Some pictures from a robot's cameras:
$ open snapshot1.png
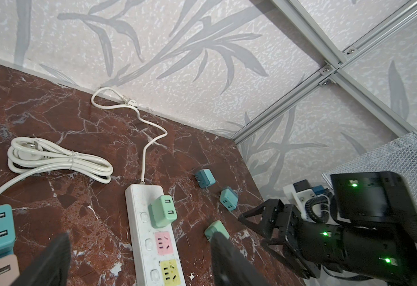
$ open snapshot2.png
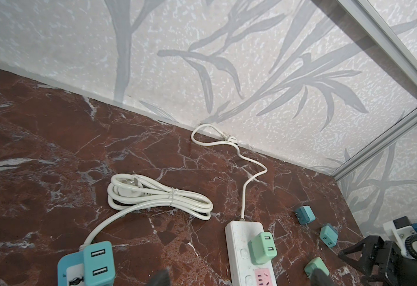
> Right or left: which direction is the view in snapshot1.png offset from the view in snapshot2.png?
right
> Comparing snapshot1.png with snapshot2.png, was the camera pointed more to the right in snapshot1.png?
yes
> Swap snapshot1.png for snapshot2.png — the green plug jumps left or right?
right
